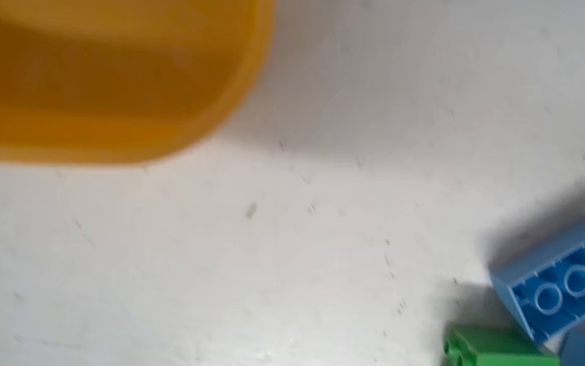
The camera sees pixel 487,309 at a depth of 21 cm.
The camera sees pixel 9,326 at a depth of 21 cm.
The camera sees pixel 548,83 at a depth of 20 cm.
